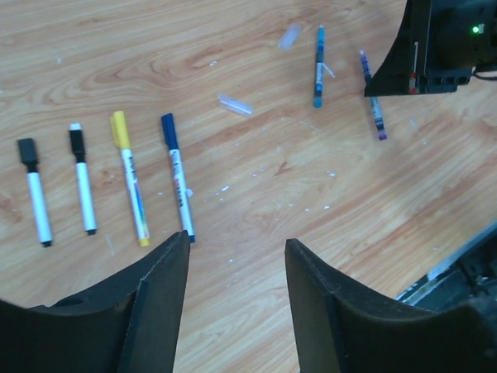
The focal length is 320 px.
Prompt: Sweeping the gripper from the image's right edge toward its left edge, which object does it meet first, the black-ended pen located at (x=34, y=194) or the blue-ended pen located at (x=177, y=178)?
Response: The blue-ended pen

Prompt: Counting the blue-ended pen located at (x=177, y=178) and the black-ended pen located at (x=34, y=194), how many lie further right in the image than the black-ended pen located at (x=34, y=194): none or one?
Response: One

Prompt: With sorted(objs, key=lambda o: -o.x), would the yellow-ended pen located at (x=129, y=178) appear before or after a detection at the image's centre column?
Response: After

